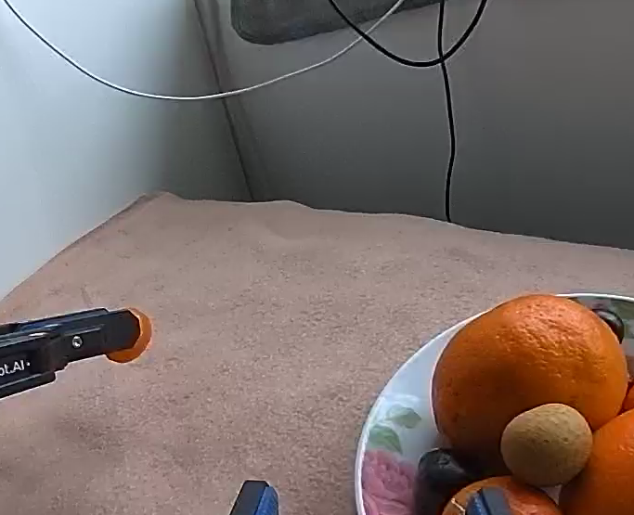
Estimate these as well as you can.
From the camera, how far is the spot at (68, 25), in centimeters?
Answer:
45.3
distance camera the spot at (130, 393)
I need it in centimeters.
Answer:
31.2
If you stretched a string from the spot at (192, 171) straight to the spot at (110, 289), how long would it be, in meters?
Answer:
0.230
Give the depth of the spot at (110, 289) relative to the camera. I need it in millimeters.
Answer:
419
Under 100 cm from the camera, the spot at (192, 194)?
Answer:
yep
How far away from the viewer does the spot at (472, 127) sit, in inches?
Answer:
18.9
